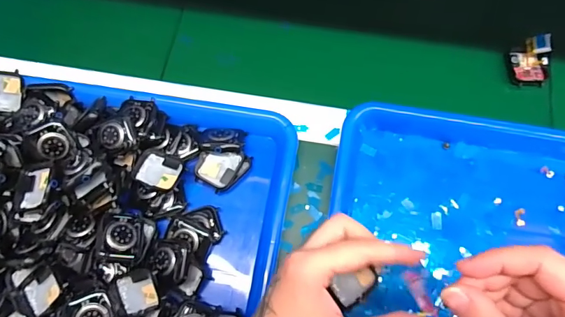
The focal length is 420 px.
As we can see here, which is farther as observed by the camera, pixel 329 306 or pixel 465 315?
pixel 329 306

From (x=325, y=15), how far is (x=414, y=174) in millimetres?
734

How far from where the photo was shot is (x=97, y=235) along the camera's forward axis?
1.157 feet

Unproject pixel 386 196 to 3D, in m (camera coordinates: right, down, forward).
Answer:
(0.098, 0.036, 0.395)

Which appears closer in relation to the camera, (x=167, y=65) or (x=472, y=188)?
(x=472, y=188)

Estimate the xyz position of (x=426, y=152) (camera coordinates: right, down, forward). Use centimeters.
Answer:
(14.1, -0.6, 40.7)

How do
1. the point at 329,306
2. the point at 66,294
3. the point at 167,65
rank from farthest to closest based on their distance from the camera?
1. the point at 167,65
2. the point at 66,294
3. the point at 329,306

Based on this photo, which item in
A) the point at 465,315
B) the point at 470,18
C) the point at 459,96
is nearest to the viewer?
the point at 465,315

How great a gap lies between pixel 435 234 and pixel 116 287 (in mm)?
287

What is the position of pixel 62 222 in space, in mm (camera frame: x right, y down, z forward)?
(-189, 55, 358)

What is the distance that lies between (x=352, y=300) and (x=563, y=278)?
12.9cm

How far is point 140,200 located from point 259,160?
4.79 inches

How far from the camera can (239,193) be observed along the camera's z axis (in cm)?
40.7

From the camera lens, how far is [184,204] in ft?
1.300

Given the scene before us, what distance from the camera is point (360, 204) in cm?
39.4

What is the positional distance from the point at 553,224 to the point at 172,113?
37.3cm

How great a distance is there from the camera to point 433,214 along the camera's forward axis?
0.383m

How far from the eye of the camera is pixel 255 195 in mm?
404

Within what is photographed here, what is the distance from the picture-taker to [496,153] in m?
0.408

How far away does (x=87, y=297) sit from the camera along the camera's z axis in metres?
0.337

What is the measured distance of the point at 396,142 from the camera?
0.411 metres

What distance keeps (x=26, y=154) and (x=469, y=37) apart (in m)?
0.941
